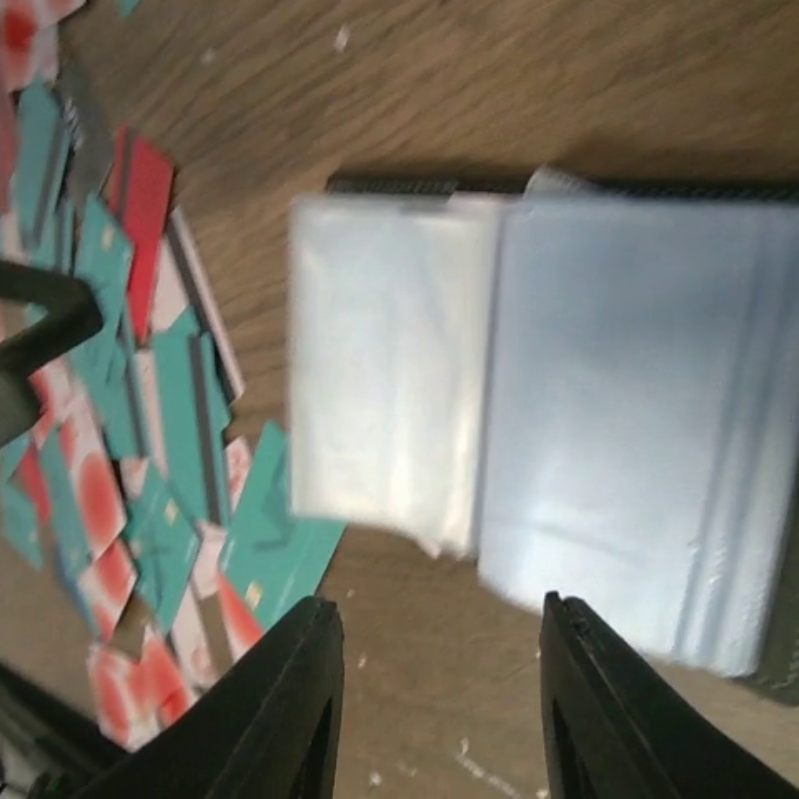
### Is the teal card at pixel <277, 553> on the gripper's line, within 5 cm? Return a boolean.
false

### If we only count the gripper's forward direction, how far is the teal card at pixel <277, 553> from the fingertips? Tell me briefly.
Approx. 14 cm.

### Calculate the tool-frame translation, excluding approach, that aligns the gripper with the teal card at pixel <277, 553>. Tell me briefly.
Go 6 cm to the left and 9 cm down.

